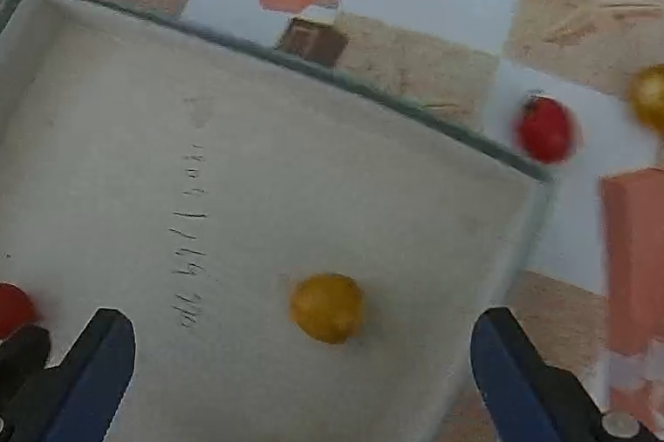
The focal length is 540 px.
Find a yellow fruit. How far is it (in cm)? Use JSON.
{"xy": [325, 304], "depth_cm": 14.6}
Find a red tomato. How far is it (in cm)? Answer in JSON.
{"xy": [6, 308], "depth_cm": 17.3}
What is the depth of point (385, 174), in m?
0.170
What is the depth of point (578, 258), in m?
0.153
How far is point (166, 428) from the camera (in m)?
0.167
